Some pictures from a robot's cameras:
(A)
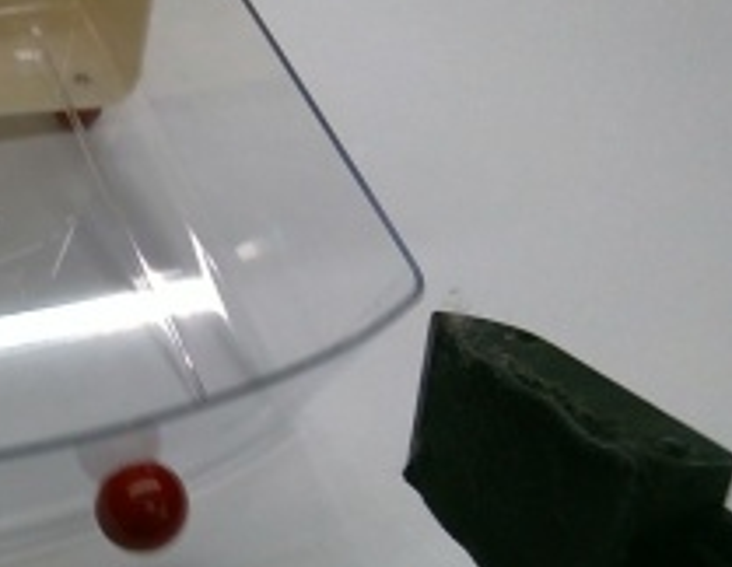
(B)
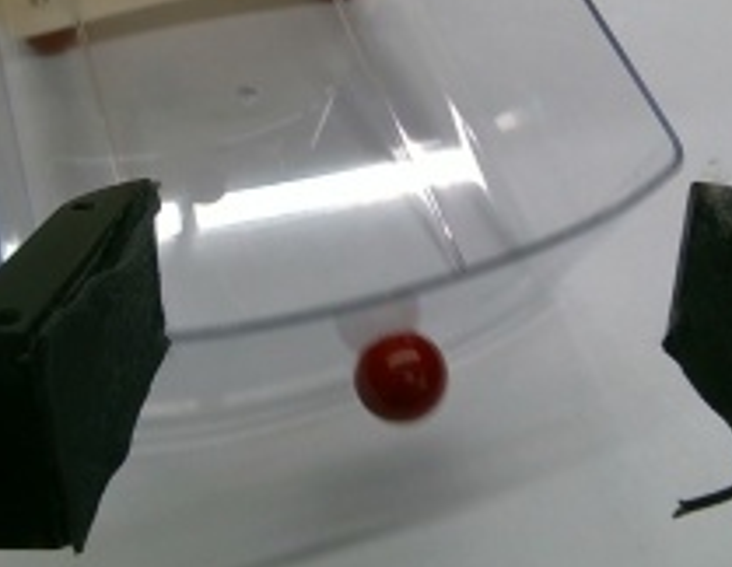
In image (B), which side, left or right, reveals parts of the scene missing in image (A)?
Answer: left
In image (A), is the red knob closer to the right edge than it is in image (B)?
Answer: no
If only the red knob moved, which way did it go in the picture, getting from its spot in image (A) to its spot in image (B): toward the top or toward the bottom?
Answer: toward the top
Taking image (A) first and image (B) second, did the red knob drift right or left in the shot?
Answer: right
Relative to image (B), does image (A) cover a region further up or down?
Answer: up
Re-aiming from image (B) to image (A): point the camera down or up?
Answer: up
